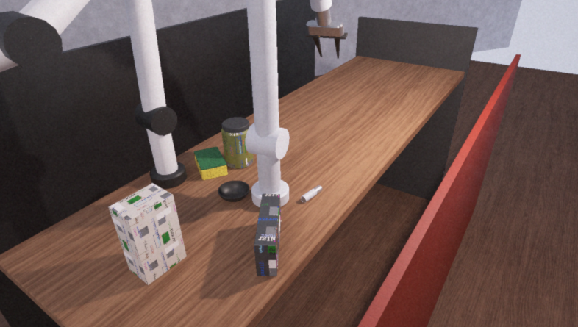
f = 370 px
[request] distance the sponge @ (210, 163) and the jar @ (236, 142)
Give it in centimetres. Number only.
[reply] 9.2
[request] Depth reading at the battery @ (311, 193) (centimetres)? Number only.
[reply] 94.6
[request] So how far away from us is the bowl @ (233, 190) in this picture (centimetres)? Number only.
[reply] 98.2
[request] Please tell me the depth of the sponge @ (210, 163) as seen from the camera. Give it in centimetres. Number only.
[reply] 103.7
[request] Can you tell how far the jar @ (236, 142) is from the camera (centimetres)? Number only.
[reply] 103.0
[request] I'm checking: the surface at (262, 91) further than 33 cm from the camera? Reply YES or NO.
[reply] YES
[request] Estimate depth: the surface at (160, 142). Give it in centimetres. Number only.
[reply] 94.9
